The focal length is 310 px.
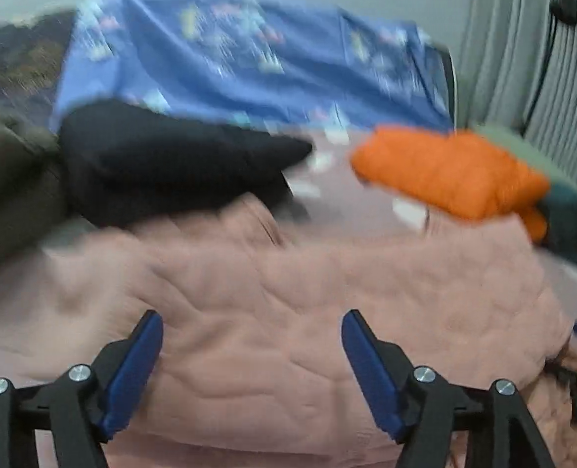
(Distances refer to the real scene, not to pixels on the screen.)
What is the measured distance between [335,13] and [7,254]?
3.874 ft

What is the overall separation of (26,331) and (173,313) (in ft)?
0.438

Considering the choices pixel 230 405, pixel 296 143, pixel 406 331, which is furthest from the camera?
pixel 296 143

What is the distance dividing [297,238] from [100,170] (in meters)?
0.175

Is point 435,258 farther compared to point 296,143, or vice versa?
point 296,143

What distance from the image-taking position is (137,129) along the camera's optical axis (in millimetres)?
203

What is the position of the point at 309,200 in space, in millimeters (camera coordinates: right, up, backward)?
(26, 40, -363)

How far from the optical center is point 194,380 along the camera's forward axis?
11.8 cm

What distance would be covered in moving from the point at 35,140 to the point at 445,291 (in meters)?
0.348

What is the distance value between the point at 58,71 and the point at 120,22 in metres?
0.266

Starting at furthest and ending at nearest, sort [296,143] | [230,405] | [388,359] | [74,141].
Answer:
[296,143], [74,141], [230,405], [388,359]

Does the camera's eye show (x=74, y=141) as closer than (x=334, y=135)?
Yes

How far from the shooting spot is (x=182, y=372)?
120 mm

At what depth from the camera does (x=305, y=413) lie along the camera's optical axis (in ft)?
0.387

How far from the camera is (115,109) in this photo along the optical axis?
24.9cm

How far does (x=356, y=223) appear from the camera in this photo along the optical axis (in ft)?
1.085

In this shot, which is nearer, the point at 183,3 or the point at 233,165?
the point at 233,165

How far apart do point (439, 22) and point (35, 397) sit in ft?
5.722

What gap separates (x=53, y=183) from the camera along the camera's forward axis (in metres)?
0.219

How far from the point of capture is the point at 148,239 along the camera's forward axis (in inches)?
7.81

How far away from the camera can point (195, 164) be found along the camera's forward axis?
0.743 ft

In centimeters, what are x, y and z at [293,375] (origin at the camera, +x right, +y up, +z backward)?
(0.4, -6.7, -13.2)

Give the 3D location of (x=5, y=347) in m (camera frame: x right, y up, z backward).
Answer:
(-0.199, -0.084, -0.133)
